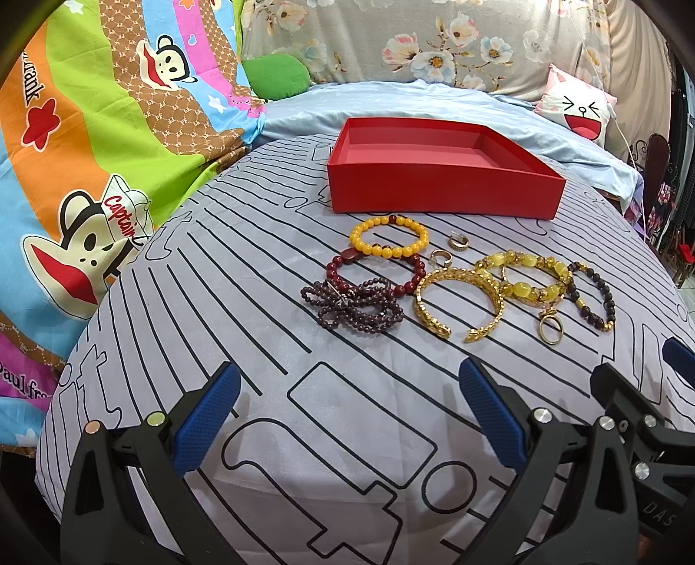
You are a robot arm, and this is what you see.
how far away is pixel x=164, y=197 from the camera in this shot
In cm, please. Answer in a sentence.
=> Relative to the camera, pixel x=164, y=197 sits at a depth of 33.2 cm.
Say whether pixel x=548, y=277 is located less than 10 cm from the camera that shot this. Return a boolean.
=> False
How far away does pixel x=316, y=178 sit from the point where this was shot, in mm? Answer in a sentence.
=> Along the camera's viewing axis, pixel x=316, y=178 is 314 mm out.
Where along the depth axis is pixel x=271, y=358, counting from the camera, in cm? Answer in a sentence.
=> Pixel x=271, y=358 has a depth from the camera of 14.4 cm.
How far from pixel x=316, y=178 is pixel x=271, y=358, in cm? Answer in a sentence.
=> From pixel x=271, y=358 to pixel x=316, y=178 it is 24.3 cm.
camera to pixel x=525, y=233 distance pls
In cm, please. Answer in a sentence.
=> From the viewpoint of this photo, pixel x=525, y=233 is 21.1 cm away.
